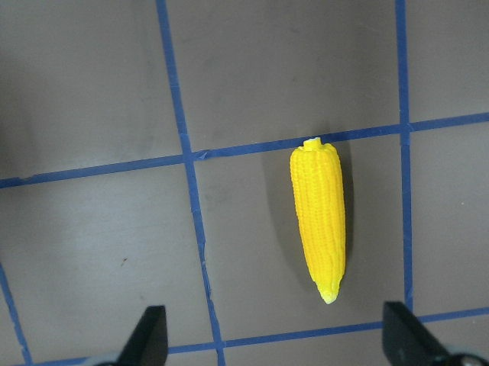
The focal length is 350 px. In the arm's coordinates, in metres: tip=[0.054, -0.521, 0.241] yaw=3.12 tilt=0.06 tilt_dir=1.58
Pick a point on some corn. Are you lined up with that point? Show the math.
Corn: at (320, 222)
Spot straight below the gripper: (257, 199)
Offset right in the image ≈ 0.061 m
Offset up in the image ≈ -0.016 m
Image right, in the arm's axes = (cos(yaw), sin(yaw)) = (cos(3.12), sin(3.12)) = (-1.000, 0.022)
Image up, in the arm's axes = (-sin(yaw), cos(yaw)) = (-0.022, -1.000)
Move = offset right · image right + offset up · image up = 0.061 · (-1.000, 0.022) + (-0.016) · (-0.022, -1.000) = (-0.061, 0.017) m
Goal = tip + move = (0.054, -0.521) + (-0.061, 0.017) = (-0.007, -0.504) m
Distance to move = √((-0.061)² + 0.017²) = 0.063 m
Lined up (within 0.02 m)? 0.063 ≥ 0.02, so no
